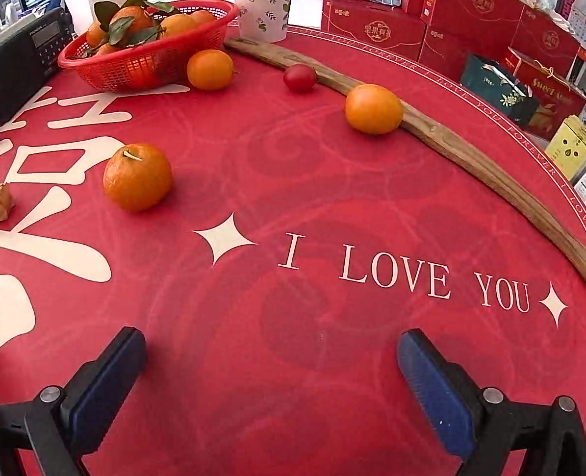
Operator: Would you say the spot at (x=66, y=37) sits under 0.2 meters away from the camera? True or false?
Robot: False.
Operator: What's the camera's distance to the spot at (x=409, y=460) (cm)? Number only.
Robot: 8.7
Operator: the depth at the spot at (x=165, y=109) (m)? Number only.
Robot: 0.193
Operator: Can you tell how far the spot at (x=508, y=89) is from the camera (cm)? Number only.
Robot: 73.9
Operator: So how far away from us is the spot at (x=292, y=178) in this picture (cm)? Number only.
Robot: 15.9
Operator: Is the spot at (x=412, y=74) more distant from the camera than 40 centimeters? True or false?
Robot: False.
